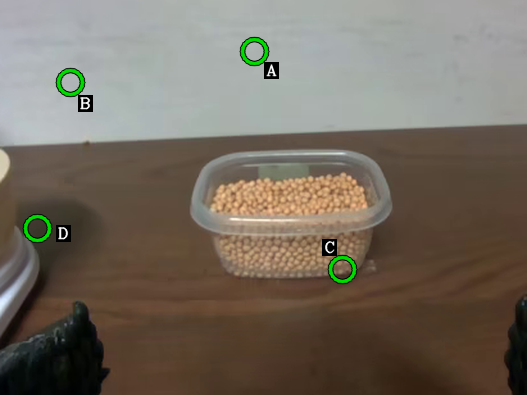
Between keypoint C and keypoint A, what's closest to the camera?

Keypoint C

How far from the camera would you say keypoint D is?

Roughly 17.2 in

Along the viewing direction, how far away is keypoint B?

Roughly 22.5 in

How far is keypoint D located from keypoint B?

Roughly 9.1 in

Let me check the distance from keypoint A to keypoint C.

Roughly 13.5 in

